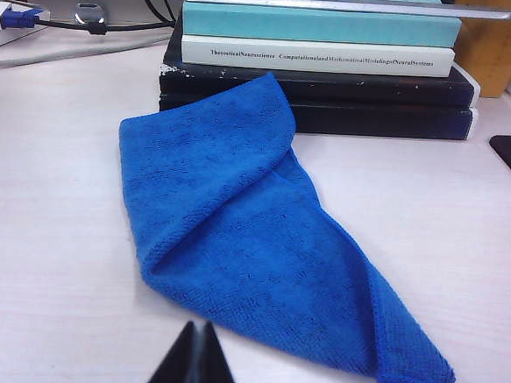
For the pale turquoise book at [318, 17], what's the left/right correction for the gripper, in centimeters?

right 7.8 cm

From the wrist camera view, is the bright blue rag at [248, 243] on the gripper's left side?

no

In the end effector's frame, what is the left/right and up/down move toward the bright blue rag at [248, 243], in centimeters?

right 1.5 cm and down 9.3 cm

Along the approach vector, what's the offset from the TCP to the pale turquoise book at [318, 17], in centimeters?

around 32.4 cm

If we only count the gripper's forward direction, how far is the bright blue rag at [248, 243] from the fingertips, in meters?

around 0.134 m

